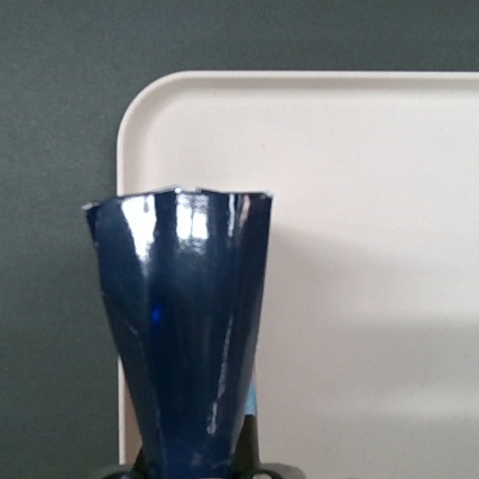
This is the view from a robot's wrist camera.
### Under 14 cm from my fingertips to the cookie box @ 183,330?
yes

